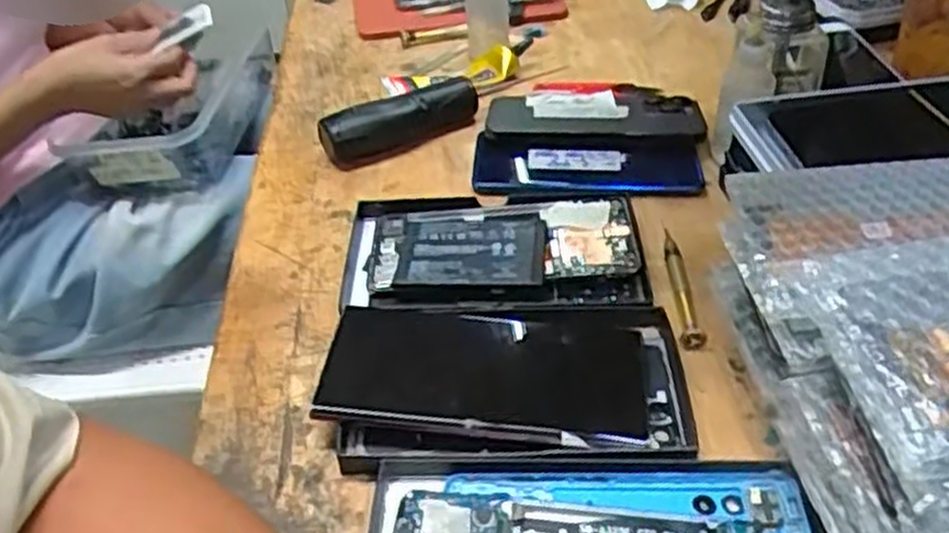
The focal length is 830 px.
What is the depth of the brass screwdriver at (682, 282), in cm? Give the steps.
Edge pixels: (664, 230), (699, 350)
Physical size across the line of sight: about 7.4 cm
Size in the image = sqrt((699 - 664)^2 + (350 - 230)^2) = 125 px
Depth = focal length * physical size / size in the image = 830 * 7.4 / 125 = 49.1 cm
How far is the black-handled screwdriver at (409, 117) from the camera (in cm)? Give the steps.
Edge pixels: (321, 146), (478, 93)
Physical size across the line of sight: about 12.8 cm
Size in the image = sqrt((478 - 321)^2 + (146 - 93)^2) = 166 px
Depth = focal length * physical size / size in the image = 830 * 12.8 / 166 = 64.0 cm
